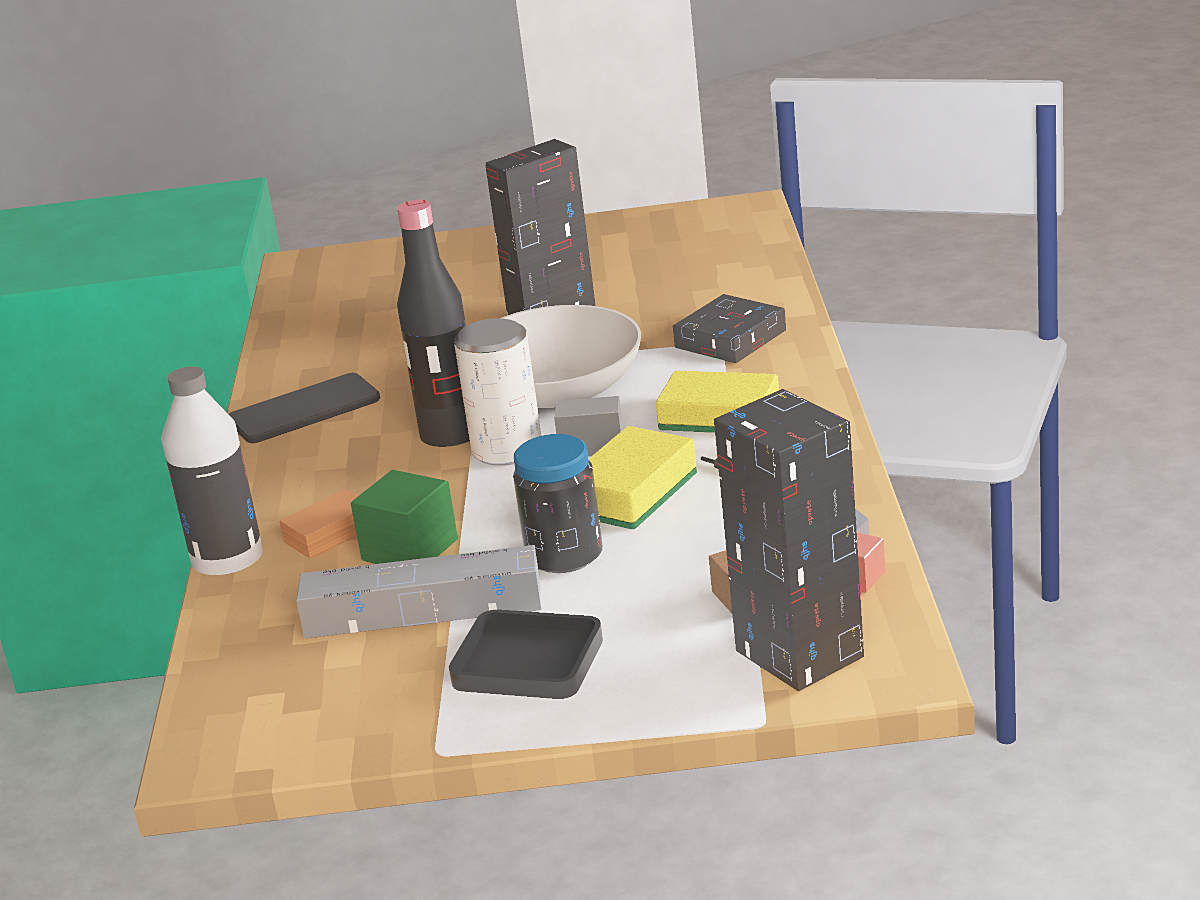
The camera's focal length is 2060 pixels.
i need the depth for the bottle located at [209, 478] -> 5.7 feet
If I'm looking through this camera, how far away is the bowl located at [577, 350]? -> 6.7 feet
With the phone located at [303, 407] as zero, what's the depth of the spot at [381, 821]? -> 3.0 feet
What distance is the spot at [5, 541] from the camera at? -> 10.6 feet
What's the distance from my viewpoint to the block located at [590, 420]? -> 6.1 feet
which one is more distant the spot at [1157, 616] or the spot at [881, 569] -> The spot at [1157, 616]
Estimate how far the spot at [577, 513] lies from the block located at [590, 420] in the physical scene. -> 0.7 feet
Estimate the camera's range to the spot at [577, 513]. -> 5.5 feet
